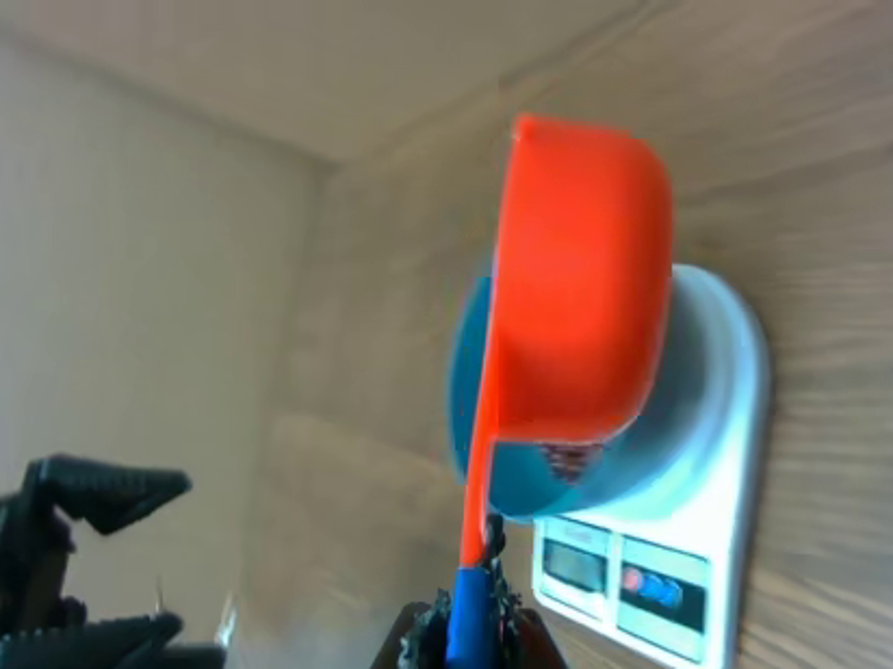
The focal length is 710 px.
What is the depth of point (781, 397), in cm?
36.2
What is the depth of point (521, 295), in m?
0.120
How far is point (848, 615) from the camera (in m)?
0.313
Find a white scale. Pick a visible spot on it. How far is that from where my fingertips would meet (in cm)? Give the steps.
Where the fingertips would meet: at (491, 644), depth ≈ 9.5 cm
White scale: at (640, 555), depth ≈ 39.3 cm
Forward = object depth − fingertip depth = 39.3 − 9.5 = 29.8 cm
Right of the fingertips ≈ 8.3 cm
Down from the fingertips ≈ 6.0 cm
Distance = √(forward² + right² + down²) = √(29.8² + 8.3² + 6.0²) = 31.5 cm
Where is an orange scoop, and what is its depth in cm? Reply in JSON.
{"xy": [581, 252], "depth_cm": 12.2}
